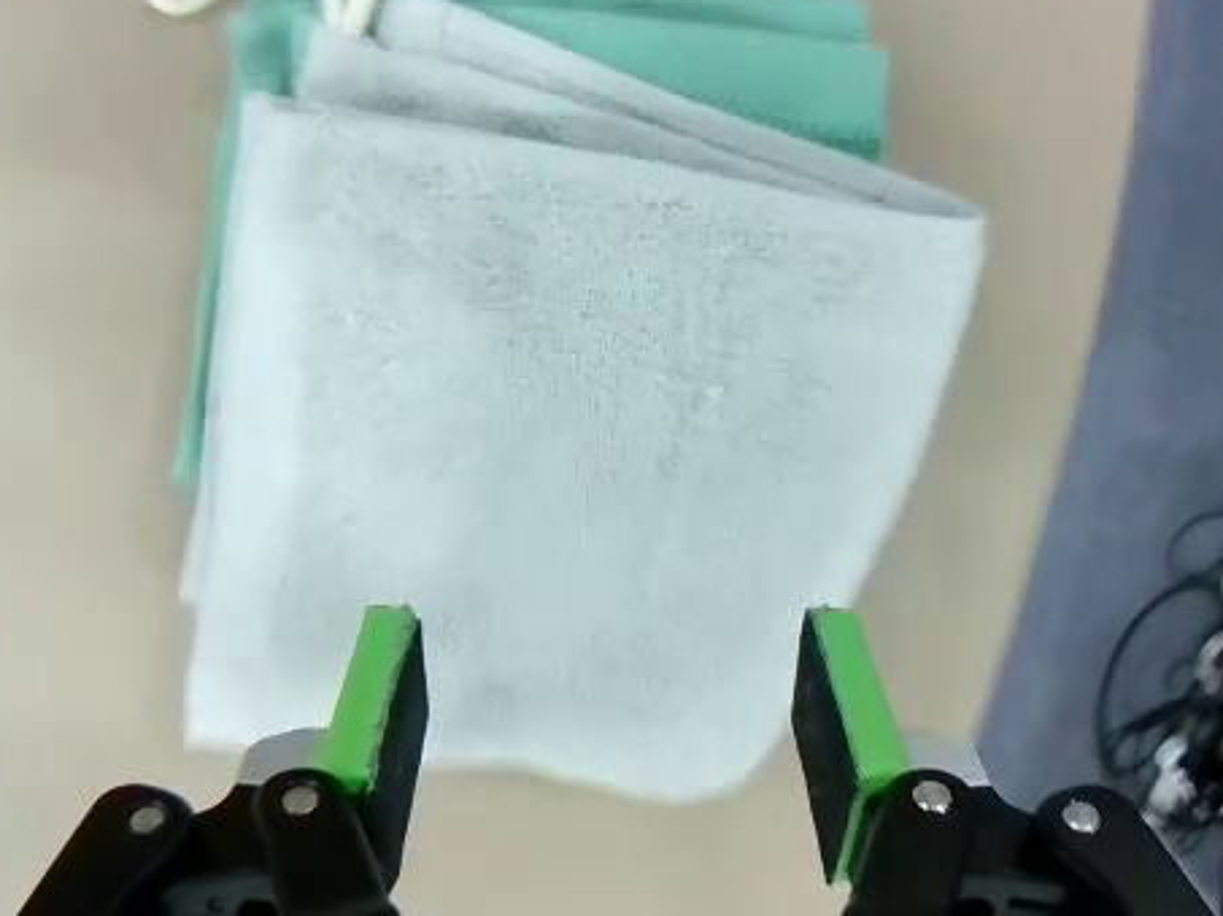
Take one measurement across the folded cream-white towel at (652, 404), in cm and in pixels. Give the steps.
True size ≈ 18.5 cm
Endpoints: (213, 353), (926, 437)
Size in pixels = √((926 - 213)² + (437 - 353)²) = 718 px
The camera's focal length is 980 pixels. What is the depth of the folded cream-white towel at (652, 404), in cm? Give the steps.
Depth = focal length · true size / size in pixels = 980 · 18.5 / 718 = 25.3 cm
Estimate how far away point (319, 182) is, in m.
0.224
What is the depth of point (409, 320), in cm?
23.4
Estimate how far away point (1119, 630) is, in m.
1.351
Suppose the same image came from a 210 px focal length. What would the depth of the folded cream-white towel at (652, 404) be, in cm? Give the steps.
Depth = focal length · true size / size in pixels = 210 · 18.5 / 718 = 5.4 cm
